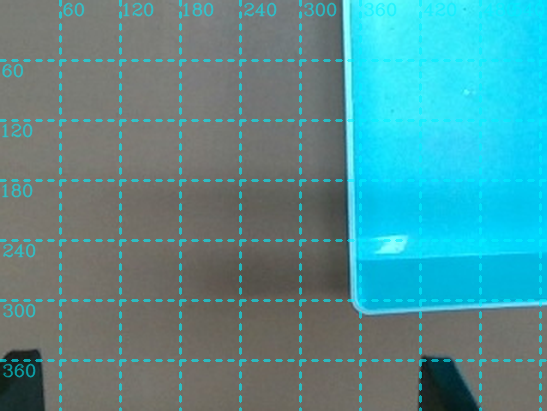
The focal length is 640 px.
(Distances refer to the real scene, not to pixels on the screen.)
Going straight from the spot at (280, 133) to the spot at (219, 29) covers 0.11 meters.
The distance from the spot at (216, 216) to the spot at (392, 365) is 0.22 meters.
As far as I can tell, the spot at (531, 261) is 0.58 meters from the camera.
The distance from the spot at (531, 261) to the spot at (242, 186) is 0.27 meters.
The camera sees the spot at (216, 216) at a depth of 0.59 meters.
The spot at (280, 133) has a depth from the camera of 0.57 meters.
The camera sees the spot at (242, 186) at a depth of 0.58 meters.
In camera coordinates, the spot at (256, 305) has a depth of 0.61 meters.
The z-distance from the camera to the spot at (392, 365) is 0.62 meters.
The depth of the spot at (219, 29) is 0.55 meters.
